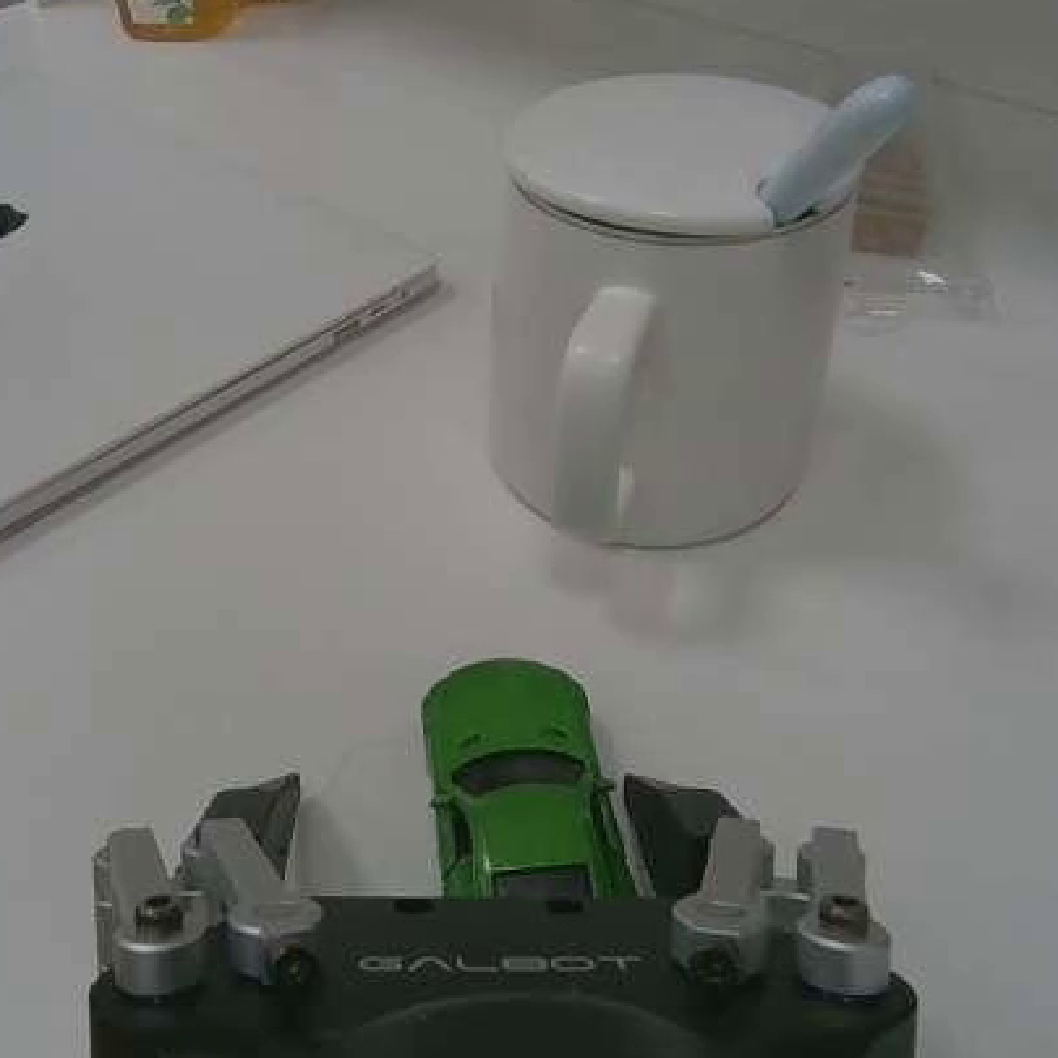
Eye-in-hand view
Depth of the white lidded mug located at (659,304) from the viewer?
Maybe 8.8 in.
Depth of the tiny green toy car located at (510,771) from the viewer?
Maybe 8.3 in.
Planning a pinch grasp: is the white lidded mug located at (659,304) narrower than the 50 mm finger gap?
no
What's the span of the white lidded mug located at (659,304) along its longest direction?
Looks like 4.7 in.
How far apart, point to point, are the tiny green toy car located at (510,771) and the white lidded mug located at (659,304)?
Somewhere around 4.2 in.
